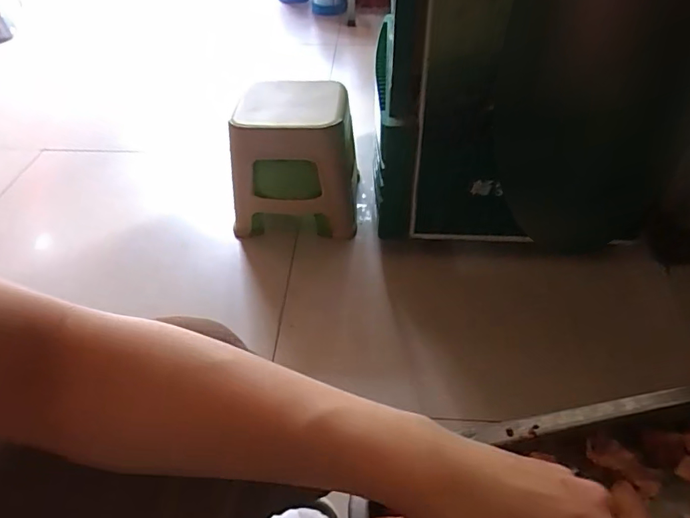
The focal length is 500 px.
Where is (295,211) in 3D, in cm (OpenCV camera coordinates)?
(-11.2, -10.8, 112.2)

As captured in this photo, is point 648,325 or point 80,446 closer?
point 80,446

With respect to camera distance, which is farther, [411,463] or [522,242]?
[522,242]

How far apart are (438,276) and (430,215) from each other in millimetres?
163

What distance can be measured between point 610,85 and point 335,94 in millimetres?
519

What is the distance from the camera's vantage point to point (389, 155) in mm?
948

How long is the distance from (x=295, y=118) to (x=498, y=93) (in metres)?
0.434

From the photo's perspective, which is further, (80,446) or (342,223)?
(342,223)

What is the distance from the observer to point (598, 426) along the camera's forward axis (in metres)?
0.338

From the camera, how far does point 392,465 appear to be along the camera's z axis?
0.229 meters

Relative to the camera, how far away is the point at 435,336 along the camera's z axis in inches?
46.91

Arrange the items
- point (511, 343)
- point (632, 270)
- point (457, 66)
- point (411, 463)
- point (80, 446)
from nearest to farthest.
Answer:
point (411, 463) → point (80, 446) → point (457, 66) → point (632, 270) → point (511, 343)

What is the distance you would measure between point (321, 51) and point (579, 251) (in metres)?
1.590

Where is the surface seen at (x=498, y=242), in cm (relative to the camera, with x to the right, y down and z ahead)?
(31.8, -3.4, 103.4)

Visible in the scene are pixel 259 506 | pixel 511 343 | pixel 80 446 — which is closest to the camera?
pixel 80 446

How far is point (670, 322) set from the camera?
1043 millimetres

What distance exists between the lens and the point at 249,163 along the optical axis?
106.3 centimetres

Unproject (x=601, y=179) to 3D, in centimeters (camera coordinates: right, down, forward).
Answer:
(47.0, -14.6, 91.1)

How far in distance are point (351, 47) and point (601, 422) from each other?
1.965m

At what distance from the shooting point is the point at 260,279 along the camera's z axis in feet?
4.031

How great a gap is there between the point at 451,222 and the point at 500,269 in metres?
0.162

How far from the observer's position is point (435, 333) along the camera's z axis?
118.7 cm

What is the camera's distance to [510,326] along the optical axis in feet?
3.770
